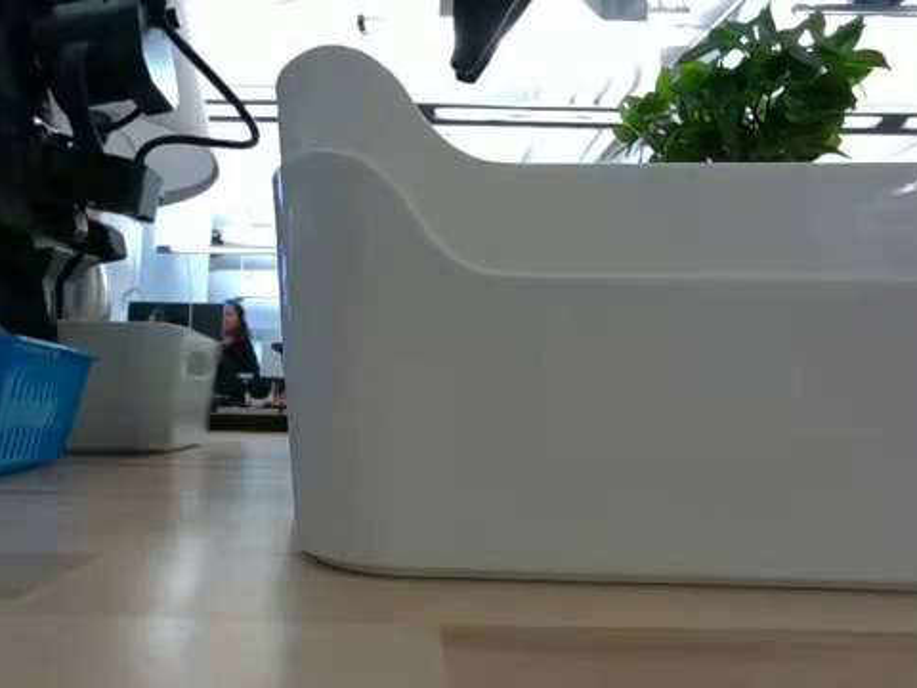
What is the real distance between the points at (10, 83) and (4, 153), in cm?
4.2
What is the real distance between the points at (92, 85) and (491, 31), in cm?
23.9
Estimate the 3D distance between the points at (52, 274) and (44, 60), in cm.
12.3
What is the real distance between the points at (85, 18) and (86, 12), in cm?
0.5
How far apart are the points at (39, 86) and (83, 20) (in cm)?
5.3
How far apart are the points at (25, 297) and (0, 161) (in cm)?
7.9
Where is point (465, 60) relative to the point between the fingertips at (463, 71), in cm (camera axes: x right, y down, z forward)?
-0.1, 0.3, -2.0
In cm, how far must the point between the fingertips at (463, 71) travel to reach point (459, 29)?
2.8
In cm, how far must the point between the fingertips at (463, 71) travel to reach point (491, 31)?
3.2
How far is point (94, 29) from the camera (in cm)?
35.7
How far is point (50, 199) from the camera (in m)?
0.364
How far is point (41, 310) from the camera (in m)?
0.380
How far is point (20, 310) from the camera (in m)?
0.379
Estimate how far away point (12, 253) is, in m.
0.355
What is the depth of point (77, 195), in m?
0.370
